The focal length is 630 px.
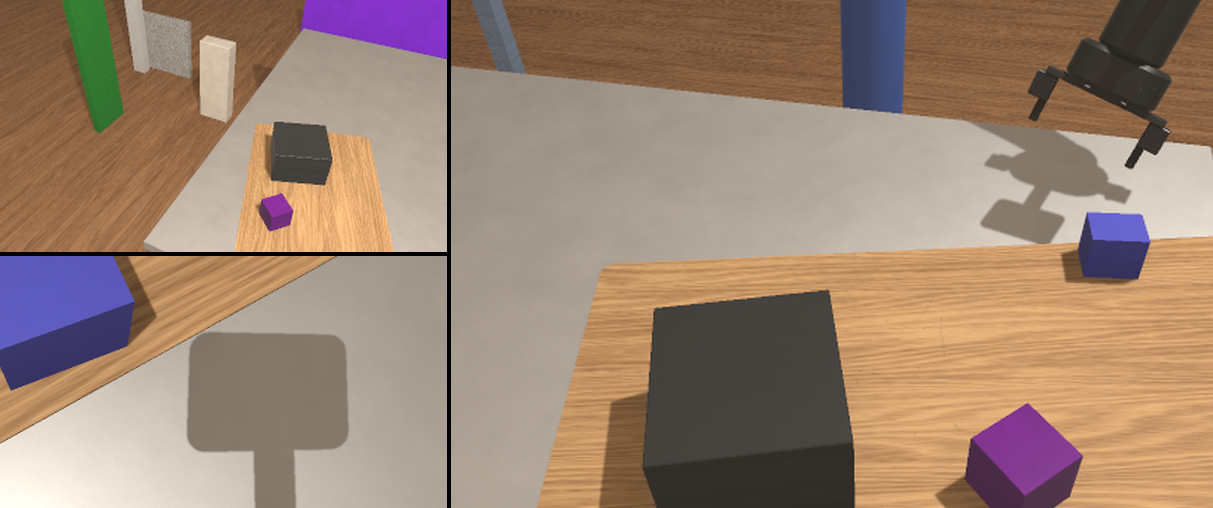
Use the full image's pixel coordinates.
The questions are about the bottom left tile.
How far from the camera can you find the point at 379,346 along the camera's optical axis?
25.5 centimetres

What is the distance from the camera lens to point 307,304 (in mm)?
254

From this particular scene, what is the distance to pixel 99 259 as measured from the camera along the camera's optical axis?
0.644 ft

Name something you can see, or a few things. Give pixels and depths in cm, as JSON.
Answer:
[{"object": "block", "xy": [46, 296], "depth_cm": 18.9}]

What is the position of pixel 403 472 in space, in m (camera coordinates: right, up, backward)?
(0.070, -0.035, -0.242)

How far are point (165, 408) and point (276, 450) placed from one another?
1.75 inches

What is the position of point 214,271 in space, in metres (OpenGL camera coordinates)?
(-0.003, 0.043, -0.249)

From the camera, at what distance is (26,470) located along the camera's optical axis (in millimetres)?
215

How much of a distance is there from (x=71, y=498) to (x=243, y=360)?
8.1 centimetres

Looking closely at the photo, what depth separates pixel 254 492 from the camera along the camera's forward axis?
0.228 metres

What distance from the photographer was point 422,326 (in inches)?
10.33

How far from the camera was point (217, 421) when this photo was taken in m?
0.233

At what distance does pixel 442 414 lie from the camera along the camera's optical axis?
9.93 inches
